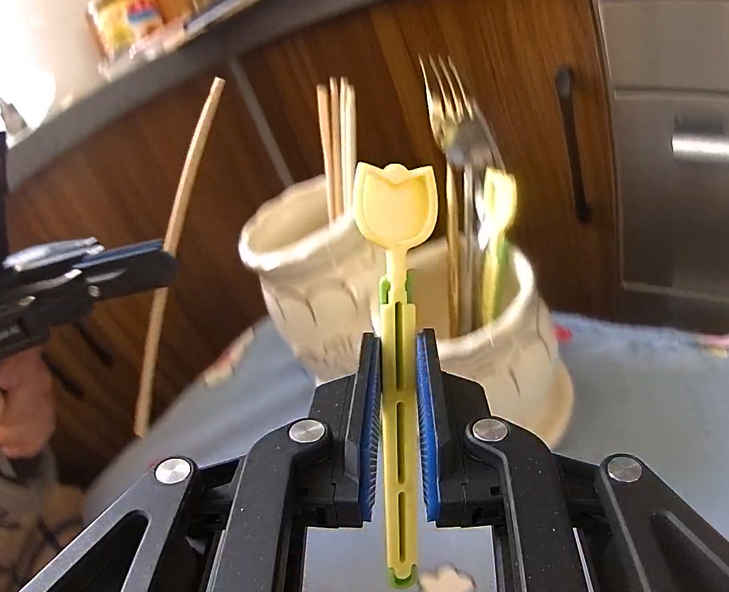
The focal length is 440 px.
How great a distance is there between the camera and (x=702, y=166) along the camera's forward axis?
269 millimetres

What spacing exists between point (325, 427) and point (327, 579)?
8.02 inches

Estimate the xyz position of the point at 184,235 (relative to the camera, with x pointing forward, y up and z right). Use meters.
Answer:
(0.551, 0.075, -0.244)

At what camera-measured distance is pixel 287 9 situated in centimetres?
38.8

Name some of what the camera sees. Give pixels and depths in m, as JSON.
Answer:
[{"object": "blue cartoon-print cloth", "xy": [649, 410], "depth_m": 0.220}, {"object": "holder", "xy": [493, 347], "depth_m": 0.177}]

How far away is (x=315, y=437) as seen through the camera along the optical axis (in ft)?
0.265

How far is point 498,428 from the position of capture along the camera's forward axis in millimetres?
80

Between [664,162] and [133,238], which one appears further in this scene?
[133,238]

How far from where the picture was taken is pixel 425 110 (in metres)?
0.416

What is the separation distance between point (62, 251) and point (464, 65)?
1.166 ft

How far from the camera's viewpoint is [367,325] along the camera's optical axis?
0.230 m

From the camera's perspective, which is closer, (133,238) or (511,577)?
(511,577)

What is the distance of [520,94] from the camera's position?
1.111 feet

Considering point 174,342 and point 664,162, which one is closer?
point 664,162

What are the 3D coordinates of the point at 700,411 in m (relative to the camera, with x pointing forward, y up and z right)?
(0.201, -0.079, 0.200)

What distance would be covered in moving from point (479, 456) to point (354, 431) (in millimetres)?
25

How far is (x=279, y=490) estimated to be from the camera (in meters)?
0.068

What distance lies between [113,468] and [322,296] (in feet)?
0.997
